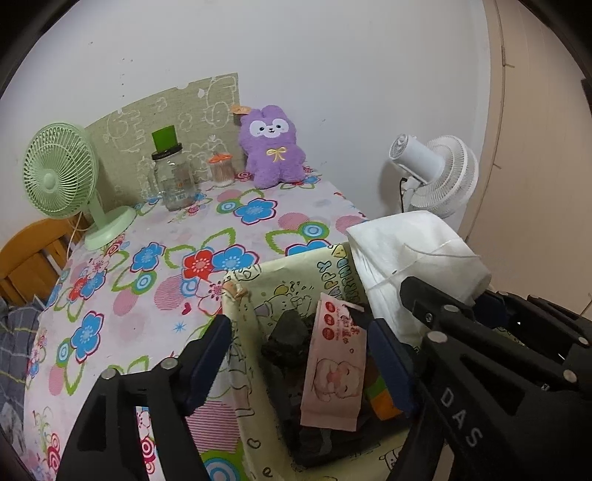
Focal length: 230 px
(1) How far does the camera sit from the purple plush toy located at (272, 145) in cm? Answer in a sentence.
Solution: The distance between the lens and the purple plush toy located at (272, 145) is 45.1 cm.
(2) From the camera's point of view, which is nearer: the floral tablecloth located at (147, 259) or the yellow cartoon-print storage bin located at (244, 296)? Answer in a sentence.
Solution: When the floral tablecloth located at (147, 259) and the yellow cartoon-print storage bin located at (244, 296) are compared by distance to the camera, the closer is the yellow cartoon-print storage bin.
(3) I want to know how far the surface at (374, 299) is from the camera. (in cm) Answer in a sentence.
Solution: The surface at (374, 299) appears at a camera distance of 12.9 cm.
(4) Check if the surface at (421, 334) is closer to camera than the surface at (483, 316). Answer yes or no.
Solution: no
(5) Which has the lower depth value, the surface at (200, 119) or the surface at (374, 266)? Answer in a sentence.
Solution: Measured from the camera, the closer of the surface at (200, 119) and the surface at (374, 266) is the surface at (374, 266).
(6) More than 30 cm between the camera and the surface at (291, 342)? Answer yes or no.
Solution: no
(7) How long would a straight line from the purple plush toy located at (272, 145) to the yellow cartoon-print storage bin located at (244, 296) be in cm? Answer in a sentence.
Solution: Going straight from the purple plush toy located at (272, 145) to the yellow cartoon-print storage bin located at (244, 296) covers 39.8 cm.
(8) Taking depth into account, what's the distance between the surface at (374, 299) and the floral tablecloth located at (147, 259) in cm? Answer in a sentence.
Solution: The distance from the surface at (374, 299) to the floral tablecloth located at (147, 259) is 37.0 cm.
